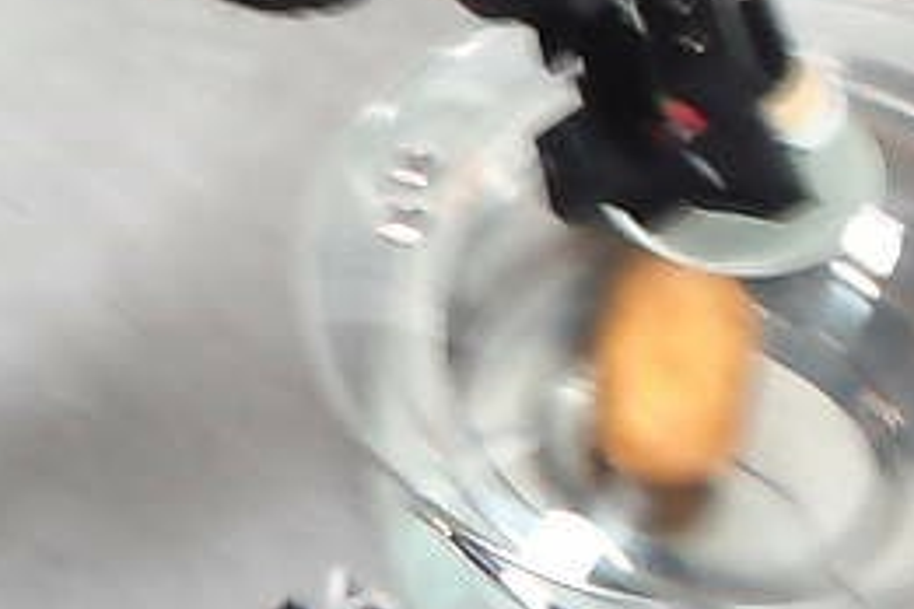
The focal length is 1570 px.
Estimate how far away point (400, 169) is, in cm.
55.6
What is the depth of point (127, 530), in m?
0.617
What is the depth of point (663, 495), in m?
0.549
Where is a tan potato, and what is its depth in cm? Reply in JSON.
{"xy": [677, 337], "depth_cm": 52.6}
